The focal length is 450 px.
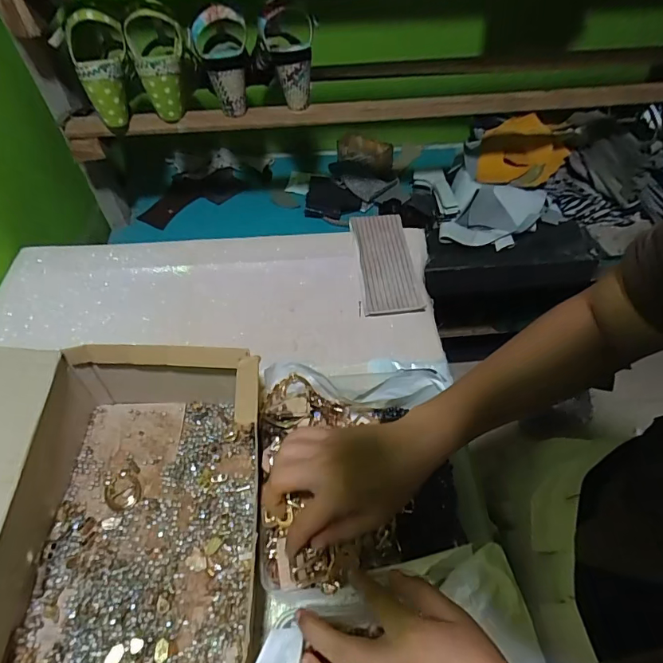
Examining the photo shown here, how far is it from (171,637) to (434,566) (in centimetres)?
23.7

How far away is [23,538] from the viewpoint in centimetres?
40.1

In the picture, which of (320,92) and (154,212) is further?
(154,212)

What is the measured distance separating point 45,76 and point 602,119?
97.4 centimetres

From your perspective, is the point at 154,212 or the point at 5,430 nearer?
the point at 5,430

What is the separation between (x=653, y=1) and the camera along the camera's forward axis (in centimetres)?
88.5

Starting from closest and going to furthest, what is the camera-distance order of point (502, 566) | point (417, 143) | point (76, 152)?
point (502, 566), point (76, 152), point (417, 143)

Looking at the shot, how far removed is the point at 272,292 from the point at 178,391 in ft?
0.641

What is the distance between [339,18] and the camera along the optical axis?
815 mm

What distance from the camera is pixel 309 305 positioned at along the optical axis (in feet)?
2.023

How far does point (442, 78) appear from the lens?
826 mm

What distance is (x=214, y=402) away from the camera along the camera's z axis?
0.522 metres

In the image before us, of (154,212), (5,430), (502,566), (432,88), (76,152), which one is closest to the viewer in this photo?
(502,566)

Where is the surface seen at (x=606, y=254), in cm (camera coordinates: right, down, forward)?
(51.1, -14.3, 82.8)

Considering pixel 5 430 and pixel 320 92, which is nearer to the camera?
pixel 5 430

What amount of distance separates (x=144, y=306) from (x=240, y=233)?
0.378 metres

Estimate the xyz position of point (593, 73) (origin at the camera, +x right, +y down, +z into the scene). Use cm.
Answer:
(51.4, -50.6, 87.6)

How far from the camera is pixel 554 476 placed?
1.370ft

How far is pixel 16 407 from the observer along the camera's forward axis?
398 mm

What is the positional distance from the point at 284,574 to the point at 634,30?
1176 millimetres

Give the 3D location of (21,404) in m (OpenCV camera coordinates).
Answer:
(-0.278, 0.065, 0.400)

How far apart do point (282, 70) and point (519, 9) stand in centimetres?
73.1

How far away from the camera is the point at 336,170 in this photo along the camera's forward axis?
933mm
